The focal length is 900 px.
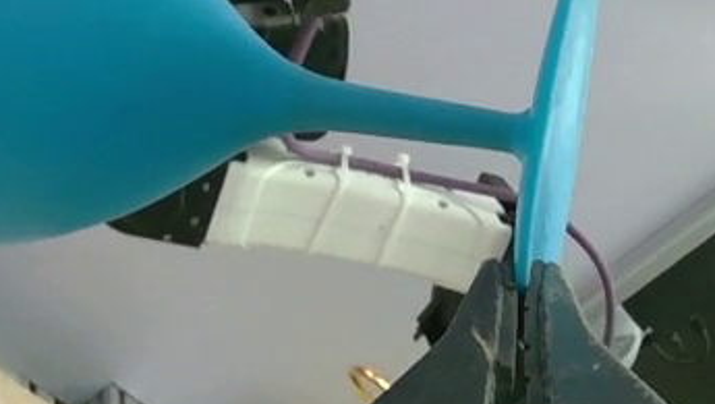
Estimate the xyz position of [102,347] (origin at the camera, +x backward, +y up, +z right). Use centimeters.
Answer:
(-93.2, -13.9, -24.0)

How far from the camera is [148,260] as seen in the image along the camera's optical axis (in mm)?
891

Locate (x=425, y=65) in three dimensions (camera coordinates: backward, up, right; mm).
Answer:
(-847, 130, 67)

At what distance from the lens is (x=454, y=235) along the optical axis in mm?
556

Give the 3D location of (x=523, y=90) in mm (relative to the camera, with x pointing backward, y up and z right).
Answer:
(-884, 113, 168)

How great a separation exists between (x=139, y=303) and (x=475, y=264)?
45.2 centimetres

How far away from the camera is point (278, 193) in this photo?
51.8 cm

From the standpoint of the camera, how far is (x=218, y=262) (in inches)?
35.84

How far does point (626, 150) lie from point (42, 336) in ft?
2.009

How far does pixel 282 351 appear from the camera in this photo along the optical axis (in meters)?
0.989

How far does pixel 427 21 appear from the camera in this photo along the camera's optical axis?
82.3 centimetres

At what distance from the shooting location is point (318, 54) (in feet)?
1.606

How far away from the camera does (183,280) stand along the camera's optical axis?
0.915 m

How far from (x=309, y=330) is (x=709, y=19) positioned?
0.537 metres

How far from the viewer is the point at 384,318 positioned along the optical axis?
3.262 feet

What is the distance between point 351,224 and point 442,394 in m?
0.452

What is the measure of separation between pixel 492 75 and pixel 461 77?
3.2 centimetres
